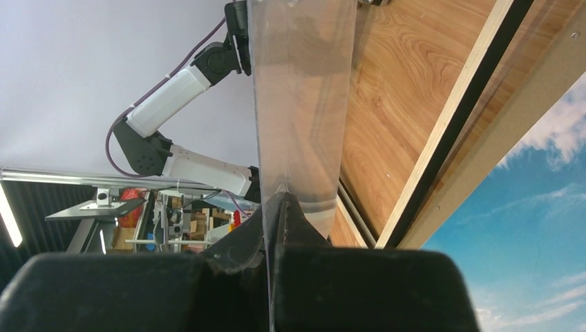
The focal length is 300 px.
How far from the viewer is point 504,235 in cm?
25.4

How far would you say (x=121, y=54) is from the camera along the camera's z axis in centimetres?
78.8

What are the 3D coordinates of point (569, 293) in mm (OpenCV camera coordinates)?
(197, 91, 207)

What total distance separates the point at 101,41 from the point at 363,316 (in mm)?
944

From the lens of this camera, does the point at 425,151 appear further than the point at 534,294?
Yes

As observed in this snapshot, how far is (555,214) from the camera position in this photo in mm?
220

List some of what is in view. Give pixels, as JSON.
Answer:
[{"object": "clear pane", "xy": [304, 104]}]

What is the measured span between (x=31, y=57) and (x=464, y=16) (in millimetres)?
962

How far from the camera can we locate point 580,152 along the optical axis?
0.21 meters

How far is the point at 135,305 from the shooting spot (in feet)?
0.10

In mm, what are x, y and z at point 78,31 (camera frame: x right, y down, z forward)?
(-531, -333, 736)

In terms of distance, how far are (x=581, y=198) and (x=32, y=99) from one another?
112.2 centimetres

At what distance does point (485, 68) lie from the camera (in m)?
0.26

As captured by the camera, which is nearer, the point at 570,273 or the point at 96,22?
the point at 570,273

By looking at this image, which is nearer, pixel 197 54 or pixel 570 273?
pixel 570 273

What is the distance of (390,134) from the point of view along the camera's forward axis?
0.43 metres

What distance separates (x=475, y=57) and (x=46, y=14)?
35.76 inches

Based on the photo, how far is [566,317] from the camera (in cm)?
20.8
